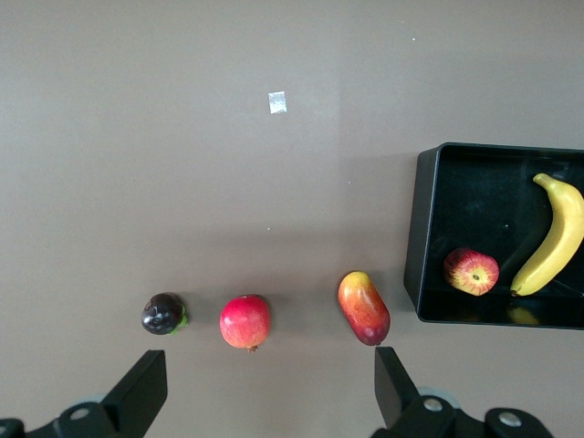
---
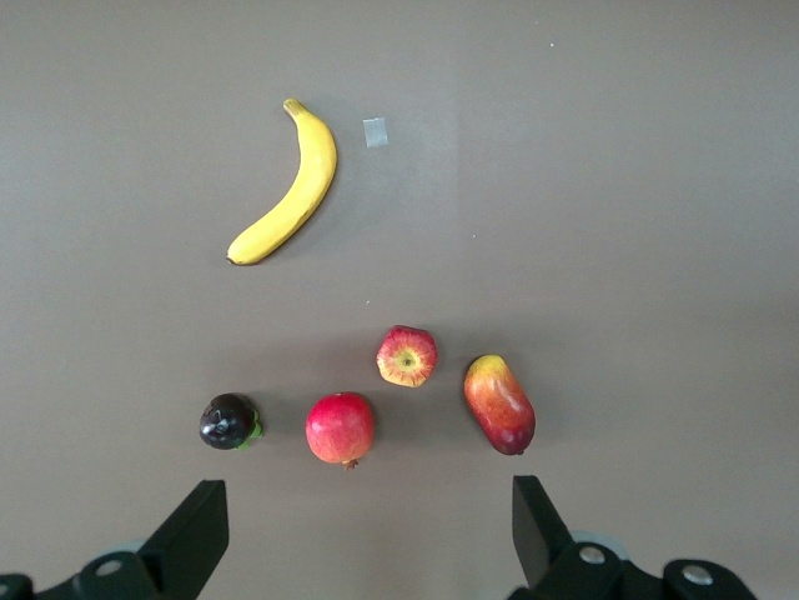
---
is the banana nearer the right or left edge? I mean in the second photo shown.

left

